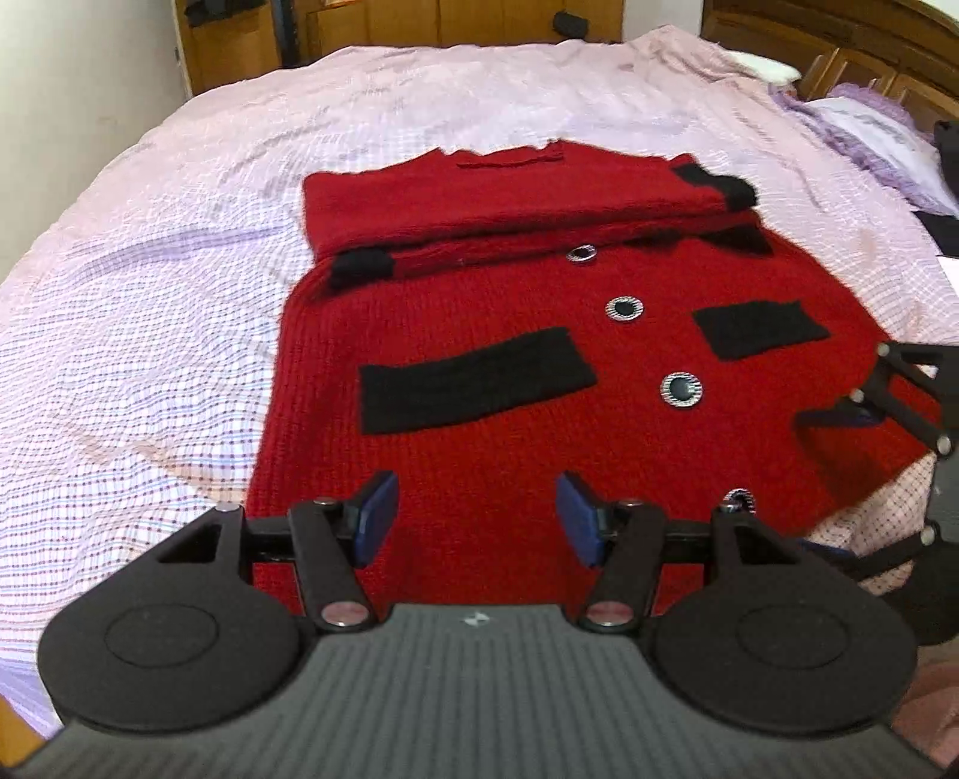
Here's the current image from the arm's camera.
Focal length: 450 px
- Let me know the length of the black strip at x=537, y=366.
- 12 centimeters
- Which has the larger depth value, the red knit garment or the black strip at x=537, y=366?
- The black strip
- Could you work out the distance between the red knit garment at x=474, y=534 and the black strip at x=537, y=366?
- 10 centimeters
